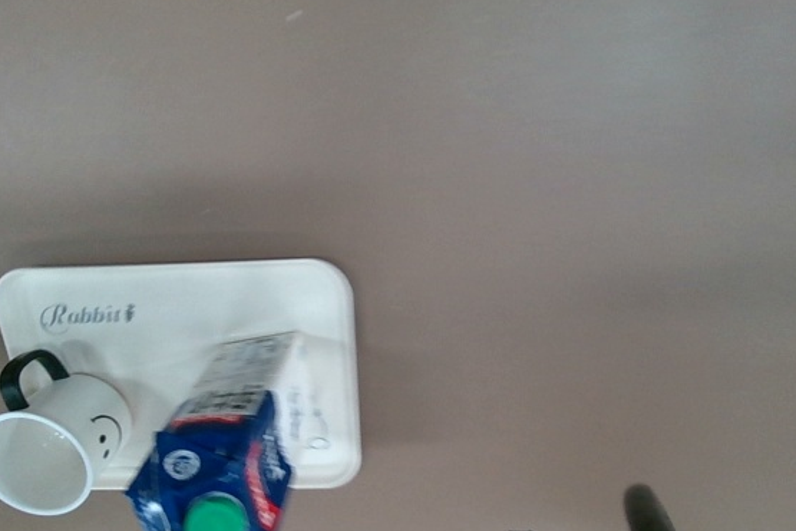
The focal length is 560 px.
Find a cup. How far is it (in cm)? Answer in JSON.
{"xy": [40, 455], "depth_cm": 47.4}
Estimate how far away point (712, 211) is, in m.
0.435
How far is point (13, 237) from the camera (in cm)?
46.3
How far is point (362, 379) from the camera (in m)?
0.499
